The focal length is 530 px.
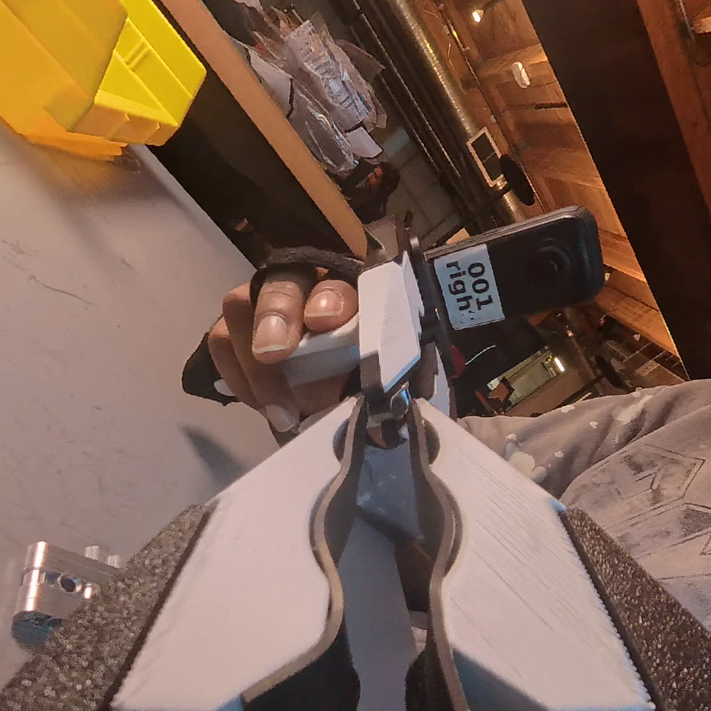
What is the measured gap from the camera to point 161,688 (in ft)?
0.199

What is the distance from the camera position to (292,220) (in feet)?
2.381

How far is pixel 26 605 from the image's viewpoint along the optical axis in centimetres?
14.2

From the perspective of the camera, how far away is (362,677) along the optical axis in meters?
0.252

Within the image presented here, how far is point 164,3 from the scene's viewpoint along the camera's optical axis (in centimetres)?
61.8

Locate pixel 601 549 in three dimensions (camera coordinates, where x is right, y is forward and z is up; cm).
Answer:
(4.1, 8.0, -3.3)

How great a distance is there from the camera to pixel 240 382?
259mm

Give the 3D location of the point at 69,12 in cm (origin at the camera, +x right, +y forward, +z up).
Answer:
(-15.5, 35.4, 17.8)

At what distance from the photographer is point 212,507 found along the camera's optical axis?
9.5 cm

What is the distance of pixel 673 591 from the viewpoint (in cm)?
25.7

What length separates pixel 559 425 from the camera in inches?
17.62

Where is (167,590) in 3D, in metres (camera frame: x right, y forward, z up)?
(-0.028, 0.076, -0.036)
